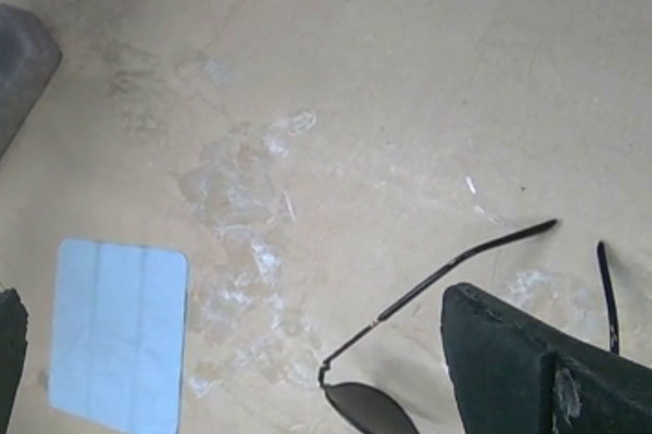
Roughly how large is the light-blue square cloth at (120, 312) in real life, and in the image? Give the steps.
Real size ≈ 13.5 cm
Edge pixels: (112, 427), (125, 247)
Apparent size = √((125 - 112)² + (427 - 247)²) = 180 px
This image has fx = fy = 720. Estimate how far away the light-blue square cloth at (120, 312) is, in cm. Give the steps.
Depth = focal length × real size / apparent size = 720 × 13.5 / 180 = 54.0 cm
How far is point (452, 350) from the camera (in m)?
0.138
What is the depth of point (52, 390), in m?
0.582
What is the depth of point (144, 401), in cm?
52.1
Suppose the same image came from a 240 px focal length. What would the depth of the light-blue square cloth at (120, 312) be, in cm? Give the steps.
Depth = focal length × real size / apparent size = 240 × 13.5 / 180 = 18.0 cm
